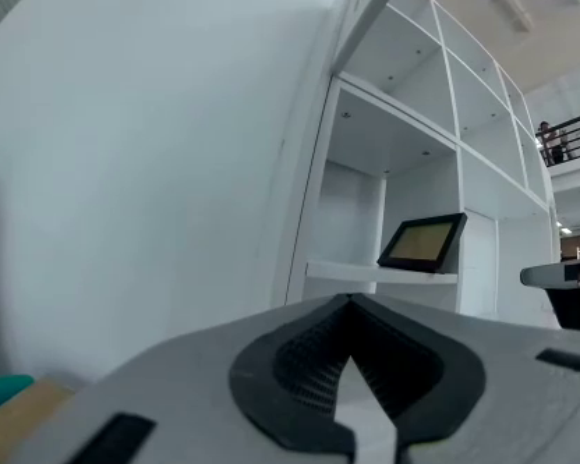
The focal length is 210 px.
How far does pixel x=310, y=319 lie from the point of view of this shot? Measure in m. 0.089 m
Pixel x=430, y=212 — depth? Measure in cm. 34.6 cm
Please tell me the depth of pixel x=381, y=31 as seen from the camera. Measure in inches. 13.7 in
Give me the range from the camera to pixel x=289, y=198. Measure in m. 0.218 m
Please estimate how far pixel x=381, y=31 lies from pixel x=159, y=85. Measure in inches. 22.3 in
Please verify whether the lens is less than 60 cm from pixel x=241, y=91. yes
